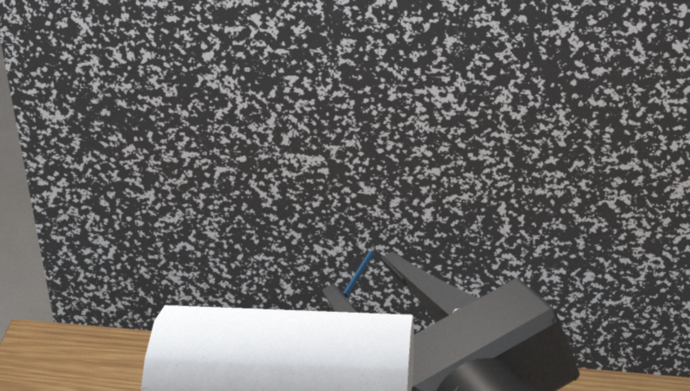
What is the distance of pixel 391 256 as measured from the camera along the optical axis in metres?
0.737

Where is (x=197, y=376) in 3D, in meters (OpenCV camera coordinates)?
(-0.040, 0.049, 0.401)

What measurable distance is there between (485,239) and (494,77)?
0.473ft

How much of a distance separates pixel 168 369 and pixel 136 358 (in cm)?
66.7

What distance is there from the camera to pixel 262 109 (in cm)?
106.4

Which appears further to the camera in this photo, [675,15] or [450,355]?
[675,15]

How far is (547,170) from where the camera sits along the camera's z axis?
1.060m

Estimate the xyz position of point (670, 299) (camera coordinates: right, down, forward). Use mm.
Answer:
(245, 78, 1116)

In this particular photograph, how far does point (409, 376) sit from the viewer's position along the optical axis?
41.7cm

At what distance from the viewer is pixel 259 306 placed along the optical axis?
1183 millimetres

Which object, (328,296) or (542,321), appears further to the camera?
(328,296)

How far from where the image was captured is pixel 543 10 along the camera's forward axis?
981 millimetres

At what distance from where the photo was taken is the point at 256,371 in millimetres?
401

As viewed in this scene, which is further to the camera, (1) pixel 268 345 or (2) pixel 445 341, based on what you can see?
(2) pixel 445 341

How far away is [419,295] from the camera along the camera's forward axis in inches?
27.58

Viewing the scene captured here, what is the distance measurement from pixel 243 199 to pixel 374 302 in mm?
135

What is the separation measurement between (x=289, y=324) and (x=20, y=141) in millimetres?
740

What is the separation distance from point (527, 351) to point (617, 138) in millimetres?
448

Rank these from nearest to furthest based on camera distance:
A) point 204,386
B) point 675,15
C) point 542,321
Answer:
1. point 204,386
2. point 542,321
3. point 675,15

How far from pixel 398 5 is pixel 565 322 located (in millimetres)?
302

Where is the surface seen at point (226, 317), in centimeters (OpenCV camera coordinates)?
(-3.4, 3.4, 42.0)

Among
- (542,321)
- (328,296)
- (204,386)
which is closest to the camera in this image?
(204,386)

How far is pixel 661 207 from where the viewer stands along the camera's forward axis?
1.065m
